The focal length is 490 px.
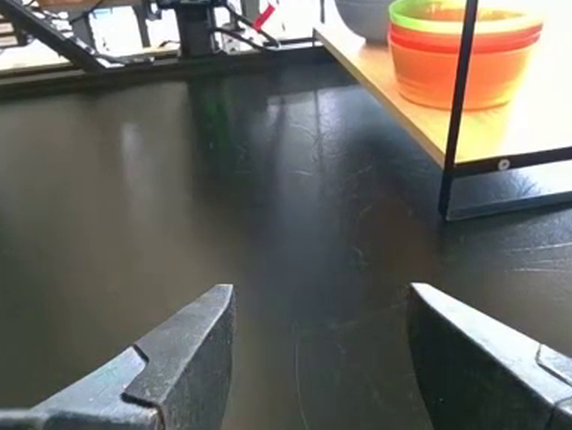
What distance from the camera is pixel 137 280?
0.974ft

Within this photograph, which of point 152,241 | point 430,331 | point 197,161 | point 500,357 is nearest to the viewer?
point 500,357

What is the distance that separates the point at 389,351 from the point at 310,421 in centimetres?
5.6

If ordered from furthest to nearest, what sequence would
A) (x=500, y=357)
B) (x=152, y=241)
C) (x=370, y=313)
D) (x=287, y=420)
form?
(x=152, y=241)
(x=370, y=313)
(x=287, y=420)
(x=500, y=357)

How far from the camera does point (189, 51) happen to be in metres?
0.66

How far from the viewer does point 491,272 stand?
0.28 meters

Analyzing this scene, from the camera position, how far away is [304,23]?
739 mm

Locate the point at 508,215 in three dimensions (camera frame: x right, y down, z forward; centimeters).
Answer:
(15.4, 0.1, 33.5)

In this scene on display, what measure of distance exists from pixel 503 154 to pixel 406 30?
0.12 m

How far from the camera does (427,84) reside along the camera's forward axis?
14.80 inches

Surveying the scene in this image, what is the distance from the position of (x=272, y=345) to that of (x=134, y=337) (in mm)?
74

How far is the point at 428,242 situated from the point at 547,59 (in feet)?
0.90

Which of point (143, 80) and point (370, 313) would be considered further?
point (143, 80)

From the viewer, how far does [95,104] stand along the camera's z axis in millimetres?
589

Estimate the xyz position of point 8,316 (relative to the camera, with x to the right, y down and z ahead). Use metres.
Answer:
(-0.159, 0.058, 0.276)

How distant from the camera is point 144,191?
0.39 m

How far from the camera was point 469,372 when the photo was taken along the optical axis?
76mm

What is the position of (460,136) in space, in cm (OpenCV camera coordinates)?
(12.1, -5.5, 34.0)

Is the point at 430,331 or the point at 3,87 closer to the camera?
the point at 430,331

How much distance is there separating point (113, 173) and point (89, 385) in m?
0.39

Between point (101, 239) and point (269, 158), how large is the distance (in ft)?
0.53

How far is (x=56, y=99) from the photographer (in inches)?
24.18

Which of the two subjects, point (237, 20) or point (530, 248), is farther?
point (237, 20)
